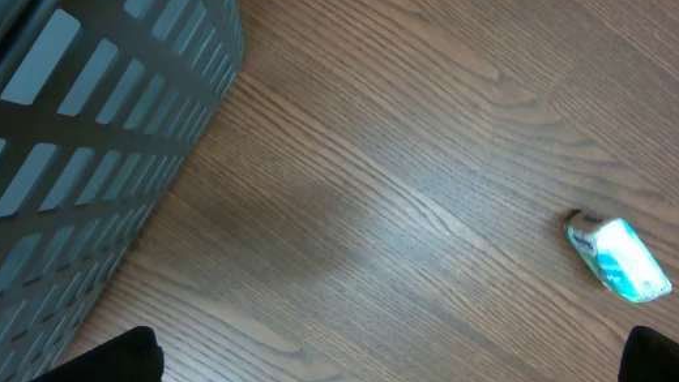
Operator: The grey slatted basket at x=81, y=138 — depth in cm?
Robot: 14.9 centimeters
Operator: Determine whether the packet at x=618, y=257 is positioned at a distance of less than 20 centimeters from the camera.
Robot: no
Operator: Any idea how far the packet at x=618, y=257 is from pixel x=272, y=273 in cm?
Robot: 26.7 centimeters
Operator: Compare the depth of pixel x=148, y=58 and pixel x=90, y=309; which is closer to the camera?
Robot: pixel x=148, y=58
